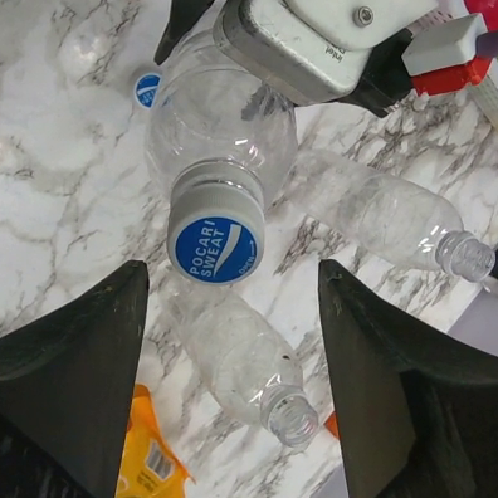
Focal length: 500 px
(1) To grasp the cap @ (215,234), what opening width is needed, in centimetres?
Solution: Approximately 2.8 centimetres
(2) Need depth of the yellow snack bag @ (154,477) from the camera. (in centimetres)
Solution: Approximately 44.0 centimetres
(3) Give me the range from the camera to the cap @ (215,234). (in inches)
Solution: Approximately 5.7 inches
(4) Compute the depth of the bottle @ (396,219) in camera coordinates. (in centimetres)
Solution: Approximately 36.2 centimetres
